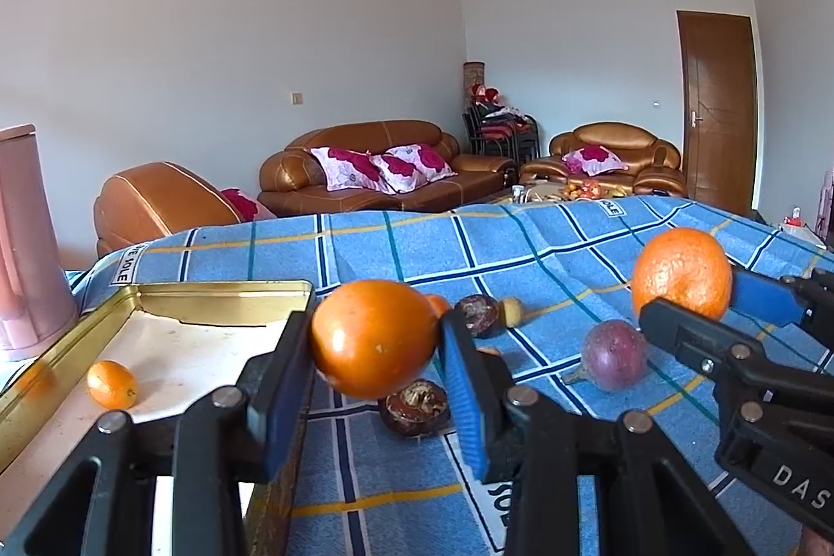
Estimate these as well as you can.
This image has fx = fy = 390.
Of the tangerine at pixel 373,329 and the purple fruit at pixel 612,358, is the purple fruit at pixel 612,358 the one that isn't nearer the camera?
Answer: yes
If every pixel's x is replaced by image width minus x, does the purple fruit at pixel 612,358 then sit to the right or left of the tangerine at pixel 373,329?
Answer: left
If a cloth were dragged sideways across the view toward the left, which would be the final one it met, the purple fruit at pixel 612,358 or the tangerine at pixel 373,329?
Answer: the tangerine
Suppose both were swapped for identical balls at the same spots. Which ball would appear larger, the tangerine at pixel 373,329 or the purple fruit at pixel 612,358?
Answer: the tangerine
